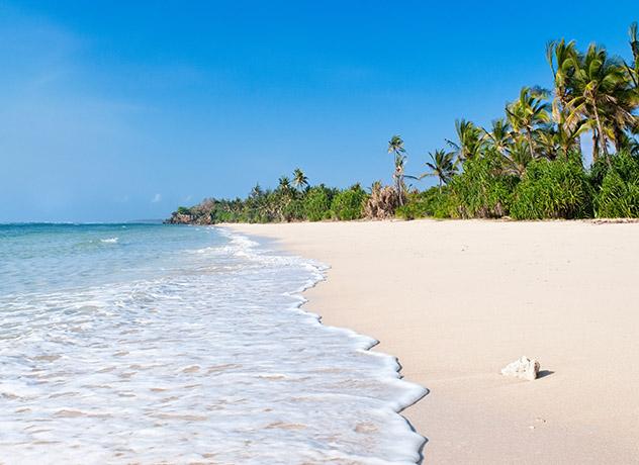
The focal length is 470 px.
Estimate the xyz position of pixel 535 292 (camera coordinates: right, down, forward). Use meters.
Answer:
(2.80, 0.78, 6.12)

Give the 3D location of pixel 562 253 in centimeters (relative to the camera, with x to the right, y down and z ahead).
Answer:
(550, 47, 1069)

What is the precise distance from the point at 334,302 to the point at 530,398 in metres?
4.02

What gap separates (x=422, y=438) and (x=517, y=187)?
3394cm

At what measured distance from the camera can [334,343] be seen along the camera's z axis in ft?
14.7

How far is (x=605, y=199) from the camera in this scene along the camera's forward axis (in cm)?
2488

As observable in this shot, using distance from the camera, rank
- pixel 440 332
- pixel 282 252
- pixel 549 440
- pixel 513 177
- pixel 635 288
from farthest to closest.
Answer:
pixel 513 177
pixel 282 252
pixel 635 288
pixel 440 332
pixel 549 440

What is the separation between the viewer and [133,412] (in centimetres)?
284

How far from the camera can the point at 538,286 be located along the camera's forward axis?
21.5ft

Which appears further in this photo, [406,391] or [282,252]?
[282,252]

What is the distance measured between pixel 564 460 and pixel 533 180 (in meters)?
31.6

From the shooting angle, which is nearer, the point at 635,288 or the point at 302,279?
the point at 635,288

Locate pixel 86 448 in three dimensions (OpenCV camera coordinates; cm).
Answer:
(-118, 109, 239)

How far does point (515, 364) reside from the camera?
321 cm

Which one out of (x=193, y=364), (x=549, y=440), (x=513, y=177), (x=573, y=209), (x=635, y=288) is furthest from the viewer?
(x=513, y=177)

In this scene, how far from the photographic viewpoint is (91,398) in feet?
10.2

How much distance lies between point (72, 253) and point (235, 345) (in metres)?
18.8

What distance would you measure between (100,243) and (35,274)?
1968cm

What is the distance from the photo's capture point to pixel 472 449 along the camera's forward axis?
2254mm

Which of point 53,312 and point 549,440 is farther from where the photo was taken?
point 53,312

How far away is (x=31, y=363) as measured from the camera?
13.2 feet

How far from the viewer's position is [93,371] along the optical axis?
3.75m

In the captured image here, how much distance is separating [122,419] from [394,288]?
5.11 metres
